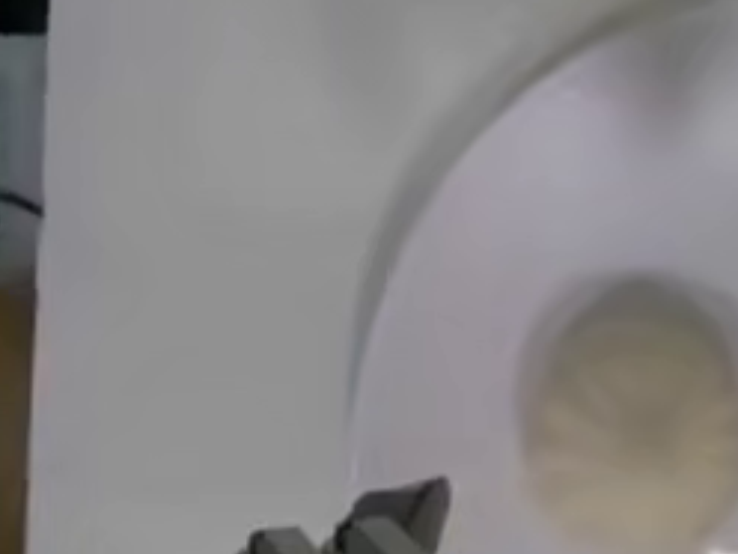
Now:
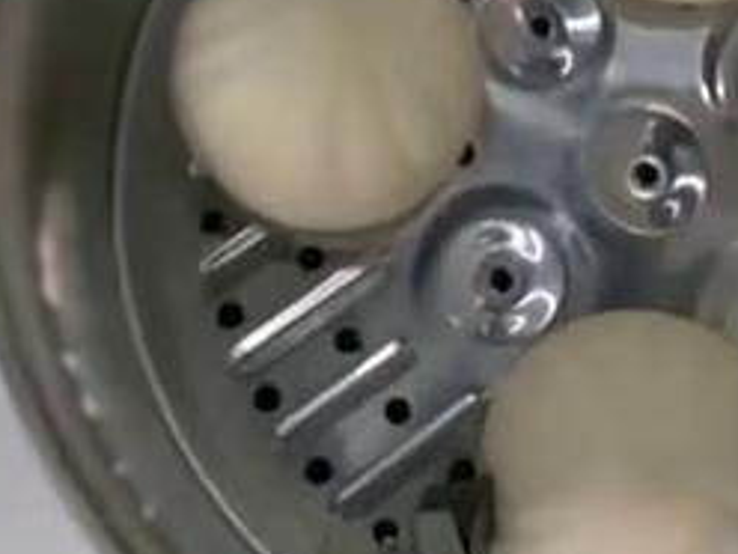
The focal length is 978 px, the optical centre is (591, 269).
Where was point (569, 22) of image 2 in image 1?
out of view
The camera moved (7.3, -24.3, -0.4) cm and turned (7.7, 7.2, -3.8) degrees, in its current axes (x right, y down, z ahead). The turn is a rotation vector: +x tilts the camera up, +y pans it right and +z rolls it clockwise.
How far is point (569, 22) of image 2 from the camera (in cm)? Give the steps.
Same point in image 1: out of view, so can't triangulate
Depth ≈ 27.5 cm
